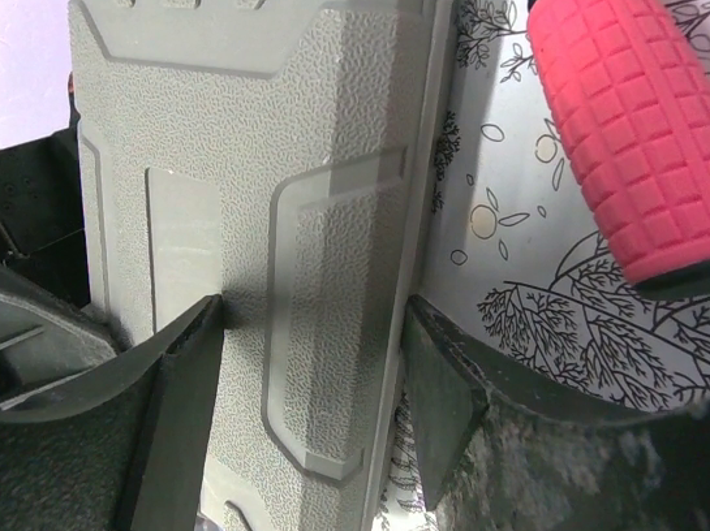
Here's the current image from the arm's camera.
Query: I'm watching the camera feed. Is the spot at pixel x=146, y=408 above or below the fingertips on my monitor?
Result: Below
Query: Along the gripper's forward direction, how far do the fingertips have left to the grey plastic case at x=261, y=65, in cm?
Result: Roughly 3.0 centimetres
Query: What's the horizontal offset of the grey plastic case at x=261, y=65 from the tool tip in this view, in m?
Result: Left: 0.013 metres
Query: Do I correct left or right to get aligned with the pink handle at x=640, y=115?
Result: Right
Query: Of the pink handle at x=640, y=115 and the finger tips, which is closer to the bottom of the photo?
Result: The finger tips
